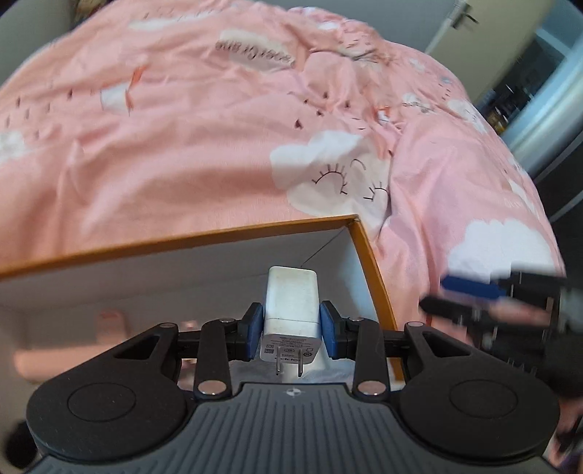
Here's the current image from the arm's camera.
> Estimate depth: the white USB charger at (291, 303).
The estimated depth of the white USB charger at (291, 303) from the camera is 13.5 cm.
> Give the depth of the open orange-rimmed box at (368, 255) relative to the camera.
The depth of the open orange-rimmed box at (368, 255) is 16.9 cm.
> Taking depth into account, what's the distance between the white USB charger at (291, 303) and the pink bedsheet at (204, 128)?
The distance from the white USB charger at (291, 303) to the pink bedsheet at (204, 128) is 23.0 cm.
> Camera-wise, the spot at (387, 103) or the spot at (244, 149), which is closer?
Of the spot at (387, 103) and the spot at (244, 149), the shallower in depth is the spot at (244, 149).
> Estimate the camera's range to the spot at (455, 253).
Seen from the camera, the spot at (455, 253) lies at a depth of 26.3 cm.
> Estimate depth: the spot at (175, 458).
The spot at (175, 458) has a depth from the camera of 3.6 cm.
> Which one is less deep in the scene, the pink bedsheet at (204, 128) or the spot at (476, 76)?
Measured from the camera, the closer of the pink bedsheet at (204, 128) and the spot at (476, 76) is the pink bedsheet at (204, 128).
